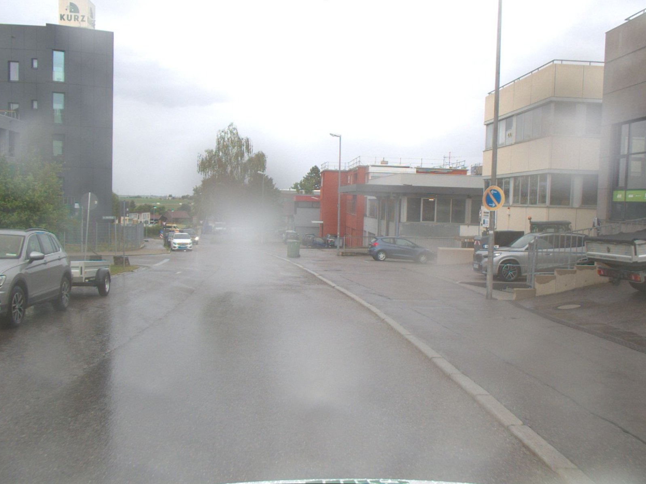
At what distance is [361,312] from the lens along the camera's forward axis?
13265 millimetres

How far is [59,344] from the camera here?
374 inches

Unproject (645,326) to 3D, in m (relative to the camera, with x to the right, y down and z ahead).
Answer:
(5.29, 1.32, 10.68)

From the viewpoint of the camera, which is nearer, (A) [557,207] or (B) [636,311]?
(B) [636,311]

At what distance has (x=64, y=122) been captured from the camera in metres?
66.6

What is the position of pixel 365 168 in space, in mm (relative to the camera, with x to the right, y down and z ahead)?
(4940, -8030, 74796)

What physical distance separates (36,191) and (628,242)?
1785cm

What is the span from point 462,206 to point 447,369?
4739cm

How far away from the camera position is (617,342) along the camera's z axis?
9.62 m

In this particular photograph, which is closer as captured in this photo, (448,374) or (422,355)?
(448,374)

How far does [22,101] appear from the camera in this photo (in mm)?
66643

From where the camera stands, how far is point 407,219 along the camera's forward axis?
175ft

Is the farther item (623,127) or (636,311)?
(623,127)

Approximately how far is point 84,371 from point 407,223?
1847 inches

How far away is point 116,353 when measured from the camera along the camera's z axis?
8.69 metres

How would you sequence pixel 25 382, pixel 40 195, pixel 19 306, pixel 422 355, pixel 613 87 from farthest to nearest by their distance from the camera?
pixel 613 87, pixel 40 195, pixel 19 306, pixel 422 355, pixel 25 382

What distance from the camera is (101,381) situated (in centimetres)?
696

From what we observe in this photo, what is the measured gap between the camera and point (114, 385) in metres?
6.85

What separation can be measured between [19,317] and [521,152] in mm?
29028

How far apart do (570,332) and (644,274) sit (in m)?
3.14

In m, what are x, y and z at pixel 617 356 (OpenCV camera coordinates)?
(3.82, 1.42, 8.48)

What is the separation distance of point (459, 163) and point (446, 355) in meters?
69.3

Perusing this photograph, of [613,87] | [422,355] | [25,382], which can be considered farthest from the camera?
[613,87]
